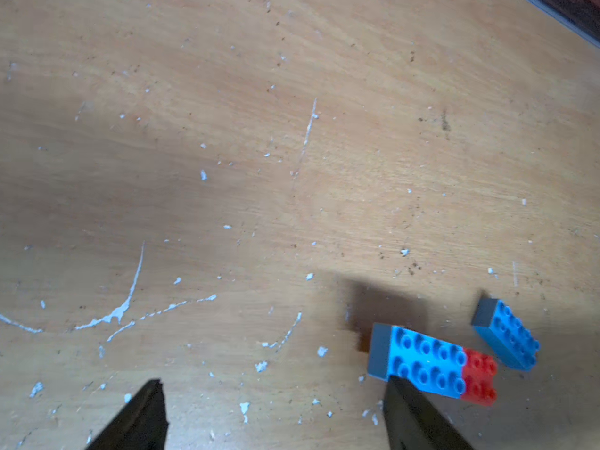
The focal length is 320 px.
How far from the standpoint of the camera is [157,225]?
0.663ft

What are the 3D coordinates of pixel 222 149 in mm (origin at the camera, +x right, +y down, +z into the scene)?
(-59, -53, 233)

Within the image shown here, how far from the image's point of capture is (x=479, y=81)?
416mm

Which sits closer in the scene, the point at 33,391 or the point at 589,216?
the point at 33,391

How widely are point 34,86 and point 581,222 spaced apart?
0.629 m

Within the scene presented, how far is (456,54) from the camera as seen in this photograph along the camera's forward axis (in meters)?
0.404

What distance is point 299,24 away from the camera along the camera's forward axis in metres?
0.289

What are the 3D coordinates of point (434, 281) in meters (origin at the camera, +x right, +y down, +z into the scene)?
(0.125, 0.050, 0.318)

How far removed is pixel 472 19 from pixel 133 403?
53.8 centimetres

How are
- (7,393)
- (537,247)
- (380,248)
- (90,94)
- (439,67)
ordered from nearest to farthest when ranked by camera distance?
(7,393)
(90,94)
(380,248)
(439,67)
(537,247)

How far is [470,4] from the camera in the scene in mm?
440

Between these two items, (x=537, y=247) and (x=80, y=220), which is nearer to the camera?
(x=80, y=220)

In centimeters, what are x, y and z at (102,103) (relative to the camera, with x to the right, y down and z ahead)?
(-13.2, -7.5, 19.6)

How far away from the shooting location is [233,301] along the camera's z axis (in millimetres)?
220

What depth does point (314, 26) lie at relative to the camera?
0.298 metres

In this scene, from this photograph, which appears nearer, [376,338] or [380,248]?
[376,338]

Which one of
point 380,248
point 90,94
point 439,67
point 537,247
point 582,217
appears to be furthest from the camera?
point 582,217

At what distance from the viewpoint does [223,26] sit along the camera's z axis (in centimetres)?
25.0

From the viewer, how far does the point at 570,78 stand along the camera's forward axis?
54.6 cm

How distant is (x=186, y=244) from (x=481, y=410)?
12.12 inches

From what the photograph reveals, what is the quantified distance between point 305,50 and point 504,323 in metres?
0.303

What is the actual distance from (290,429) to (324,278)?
0.103m

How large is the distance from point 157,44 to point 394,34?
257 mm
